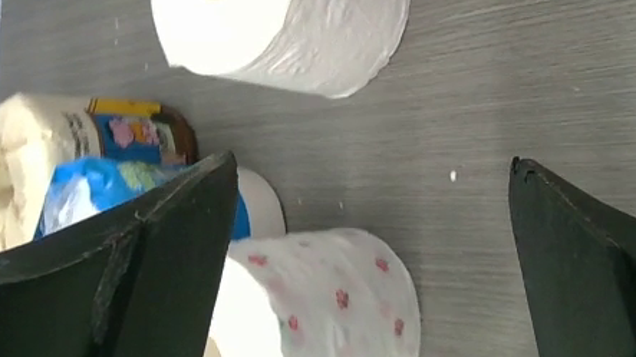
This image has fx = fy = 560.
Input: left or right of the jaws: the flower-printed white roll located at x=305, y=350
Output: Left.
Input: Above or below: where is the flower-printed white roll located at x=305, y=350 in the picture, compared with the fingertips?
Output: Below.
